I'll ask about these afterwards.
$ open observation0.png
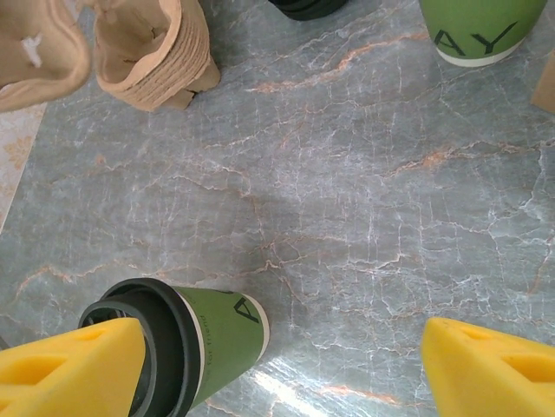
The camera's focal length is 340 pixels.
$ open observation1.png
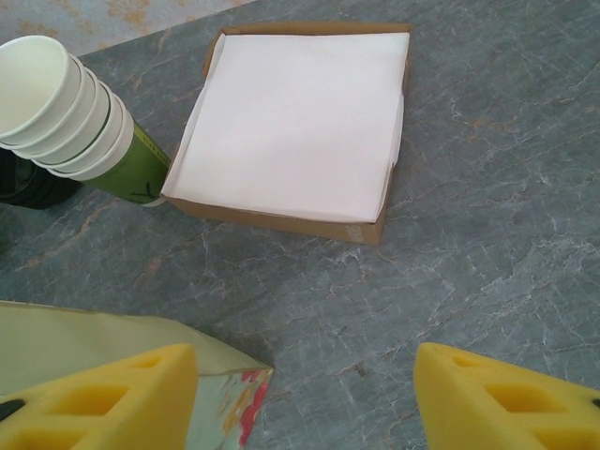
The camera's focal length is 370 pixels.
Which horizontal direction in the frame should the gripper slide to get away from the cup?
Right.
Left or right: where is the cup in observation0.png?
Left.
